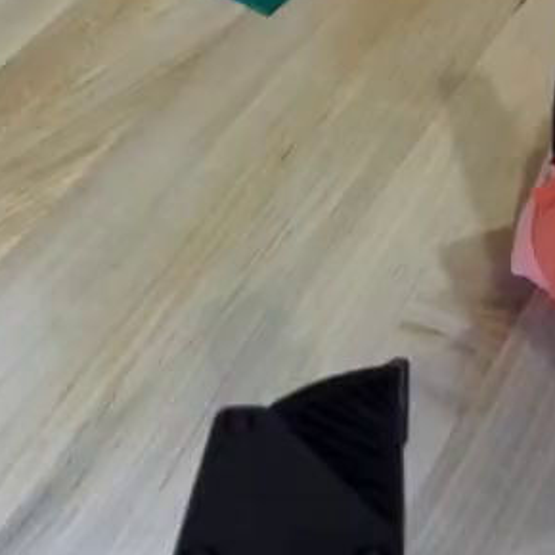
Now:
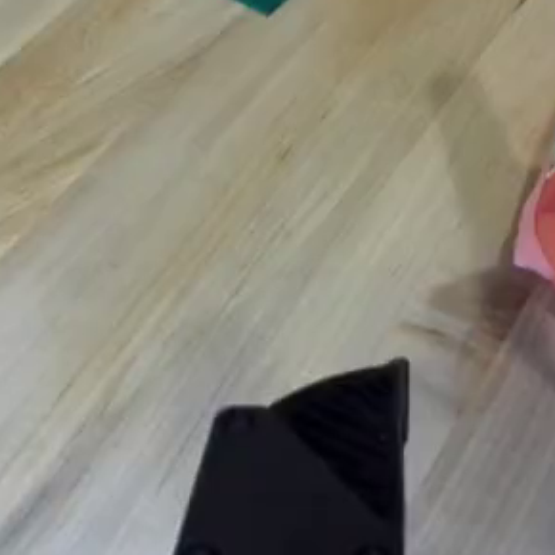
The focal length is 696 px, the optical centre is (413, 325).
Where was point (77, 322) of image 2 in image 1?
[78, 323]
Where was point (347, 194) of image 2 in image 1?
[348, 194]
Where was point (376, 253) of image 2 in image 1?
[377, 253]
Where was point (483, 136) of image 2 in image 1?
[484, 136]
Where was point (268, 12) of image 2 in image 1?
[269, 12]
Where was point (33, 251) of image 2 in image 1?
[34, 252]
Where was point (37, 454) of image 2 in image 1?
[39, 455]
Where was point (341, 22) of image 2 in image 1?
[342, 21]
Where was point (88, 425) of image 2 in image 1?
[90, 426]
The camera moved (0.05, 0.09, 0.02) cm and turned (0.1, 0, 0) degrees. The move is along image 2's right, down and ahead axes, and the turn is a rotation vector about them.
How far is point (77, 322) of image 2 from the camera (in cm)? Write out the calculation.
Match in image 1: (78, 323)
Lens distortion: small
With the camera's turn undone = (78, 323) rotated by (-0.1, 0, 0) degrees = (78, 324)
Parallax in y = 324 - 322 = 2 px, too small to triangulate
Depth by eye ≈ 31.9 cm
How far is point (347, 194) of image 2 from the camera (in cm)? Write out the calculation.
Match in image 1: (348, 194)
Lens distortion: small
With the camera's turn undone = (348, 194) rotated by (-0.1, 0, 0) degrees = (348, 195)
Parallax in x = 348 - 347 = 1 px, too small to triangulate
Depth by eye ≈ 34.9 cm
